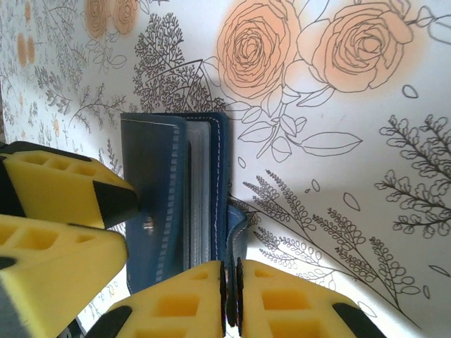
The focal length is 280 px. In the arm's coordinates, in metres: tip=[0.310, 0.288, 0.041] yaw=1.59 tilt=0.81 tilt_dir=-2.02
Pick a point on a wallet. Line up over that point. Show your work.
Wallet: pixel (176, 154)
Spot straight below the gripper: (276, 248)
Offset right in the picture ≈ -0.031 m
Offset up in the picture ≈ 0.040 m
Picture right, in the arm's axes = (cos(yaw), sin(yaw)) = (cos(1.59), sin(1.59)) = (-0.019, 1.000)
Picture up, in the arm's axes = (-sin(yaw), cos(yaw)) = (-1.000, -0.019)
Move = offset right × picture right + offset up × picture up = -0.031 × (-0.019, 1.000) + 0.040 × (-1.000, -0.019) = (-0.039, -0.032) m
New position = tip + move = (0.310, 0.288) + (-0.039, -0.032) = (0.271, 0.256) m
Length of the move = √((-0.039)² + (-0.032)²) = 0.050 m
Lined up to begin with (within 0.02 m)? 0.050 ≥ 0.02, so no
